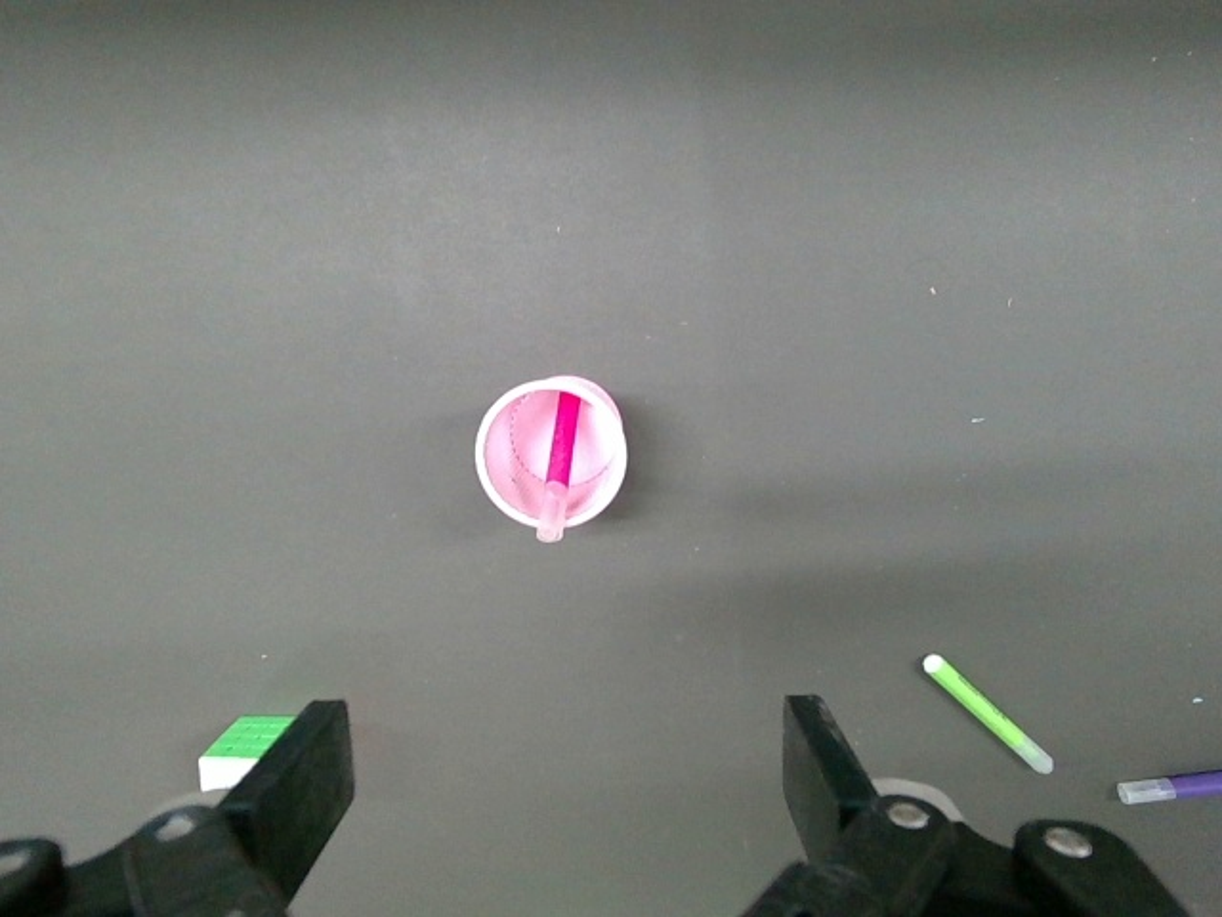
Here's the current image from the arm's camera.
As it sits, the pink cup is ninety-two millimetres tall.
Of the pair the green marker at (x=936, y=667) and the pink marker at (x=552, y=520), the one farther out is the green marker.
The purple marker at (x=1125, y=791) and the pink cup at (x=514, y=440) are five hundred forty-seven millimetres apart.
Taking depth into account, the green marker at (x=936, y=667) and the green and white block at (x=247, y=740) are five hundred twenty millimetres apart.
